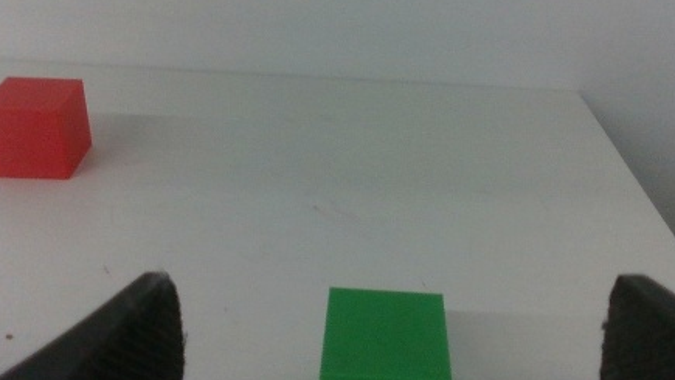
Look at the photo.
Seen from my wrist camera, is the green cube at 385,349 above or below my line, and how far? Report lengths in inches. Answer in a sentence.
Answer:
According to the wrist camera, the green cube at 385,349 sits relative to the claw's center line at 4.2 in down.
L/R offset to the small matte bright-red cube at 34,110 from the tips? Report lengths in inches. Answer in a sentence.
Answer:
The side offset from the fingertips to the small matte bright-red cube at 34,110 works out to 8.3 in left.
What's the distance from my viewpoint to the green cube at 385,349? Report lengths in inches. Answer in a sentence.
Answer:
The green cube at 385,349 is at a depth of 11.0 in.
